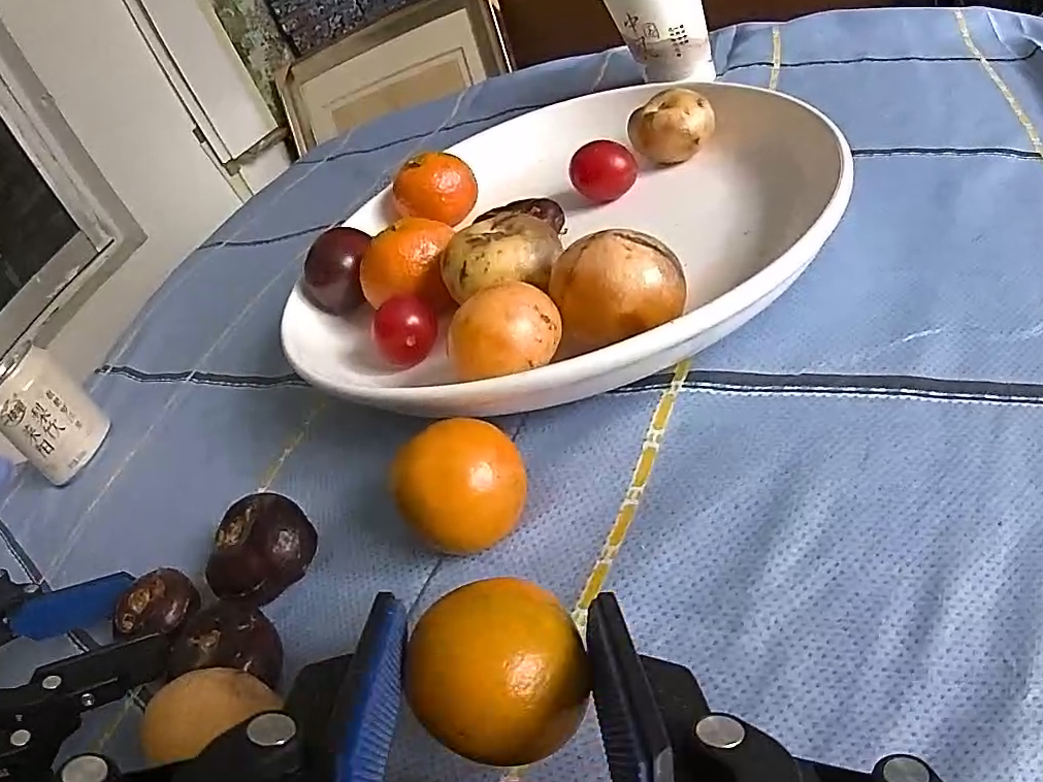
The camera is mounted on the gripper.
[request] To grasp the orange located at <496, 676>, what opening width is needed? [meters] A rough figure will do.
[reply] 0.03 meters wide.
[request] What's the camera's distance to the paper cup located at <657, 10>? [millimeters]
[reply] Somewhere near 338 millimeters.
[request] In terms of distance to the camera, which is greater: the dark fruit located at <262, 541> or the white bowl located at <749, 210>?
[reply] The white bowl is deeper.
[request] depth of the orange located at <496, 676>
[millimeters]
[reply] It's roughly 103 millimeters from the lens.
